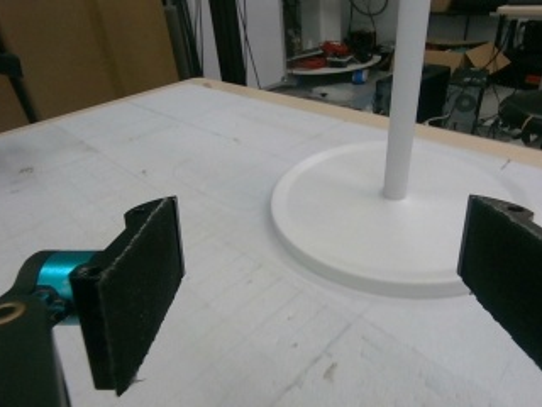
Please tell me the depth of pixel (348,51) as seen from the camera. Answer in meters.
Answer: about 2.990 m
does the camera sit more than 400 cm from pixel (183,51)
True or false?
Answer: false
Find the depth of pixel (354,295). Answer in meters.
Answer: about 0.229 m
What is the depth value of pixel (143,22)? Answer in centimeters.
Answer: about 186.8 cm
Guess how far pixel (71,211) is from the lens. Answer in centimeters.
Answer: about 35.5 cm
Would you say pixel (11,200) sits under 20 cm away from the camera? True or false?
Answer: false
